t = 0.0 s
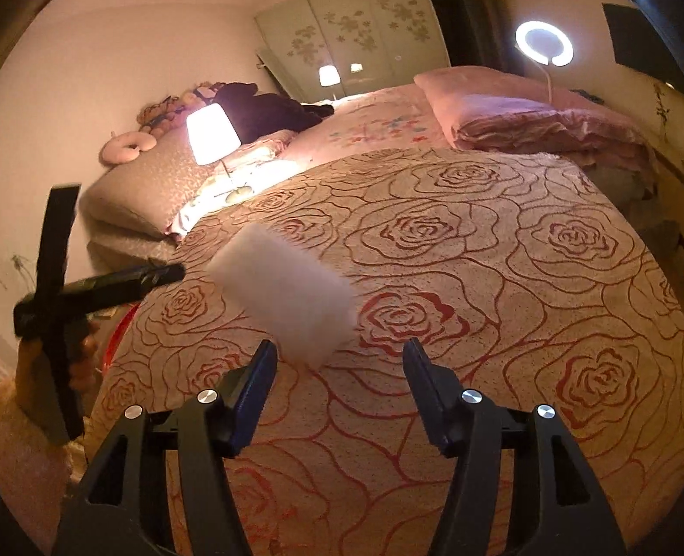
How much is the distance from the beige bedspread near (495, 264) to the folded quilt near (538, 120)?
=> ~63.5 cm
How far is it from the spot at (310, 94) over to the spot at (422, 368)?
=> They're about 377.8 cm apart.
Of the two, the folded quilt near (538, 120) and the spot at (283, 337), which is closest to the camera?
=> The spot at (283, 337) is in front.
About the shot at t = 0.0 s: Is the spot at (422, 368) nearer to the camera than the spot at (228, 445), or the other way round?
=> The spot at (228, 445), by the look of it.
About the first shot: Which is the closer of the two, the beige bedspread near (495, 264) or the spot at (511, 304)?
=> The nearer one is the spot at (511, 304).
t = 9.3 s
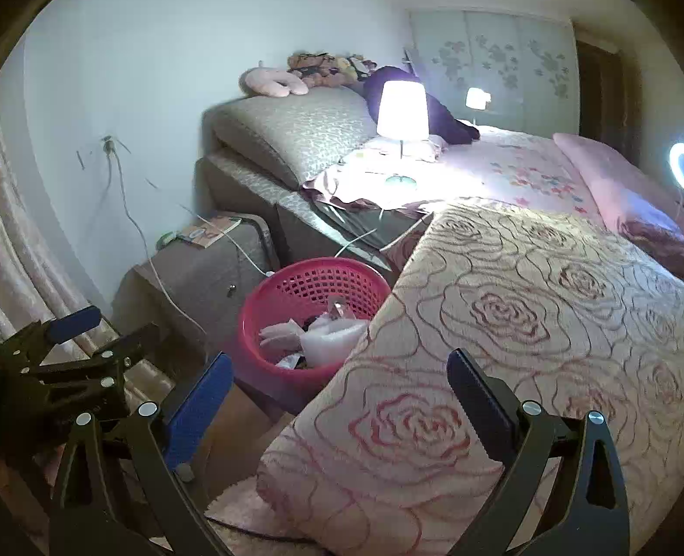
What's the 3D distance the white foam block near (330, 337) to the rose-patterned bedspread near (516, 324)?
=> Just about 20.6 cm.
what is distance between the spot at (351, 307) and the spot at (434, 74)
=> It's about 361.4 cm.
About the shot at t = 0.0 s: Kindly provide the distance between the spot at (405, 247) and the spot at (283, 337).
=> Around 12.3 cm, point to point.
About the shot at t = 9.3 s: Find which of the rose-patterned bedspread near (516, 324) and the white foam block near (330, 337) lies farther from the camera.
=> I think the white foam block.
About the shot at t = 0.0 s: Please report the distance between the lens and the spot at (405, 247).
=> Approximately 21.7 cm.
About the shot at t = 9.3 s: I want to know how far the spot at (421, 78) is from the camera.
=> I'd say 261.9 cm.
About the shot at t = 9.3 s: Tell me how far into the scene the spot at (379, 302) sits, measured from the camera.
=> Maybe 37.3 cm.
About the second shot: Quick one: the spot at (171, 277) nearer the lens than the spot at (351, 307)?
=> No.
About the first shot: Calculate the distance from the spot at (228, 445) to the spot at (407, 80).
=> Straight line: 373.2 cm.
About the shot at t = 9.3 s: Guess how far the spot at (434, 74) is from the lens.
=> 257.4 cm or so.
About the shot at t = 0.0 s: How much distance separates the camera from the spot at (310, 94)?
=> Looks like 292.8 cm.
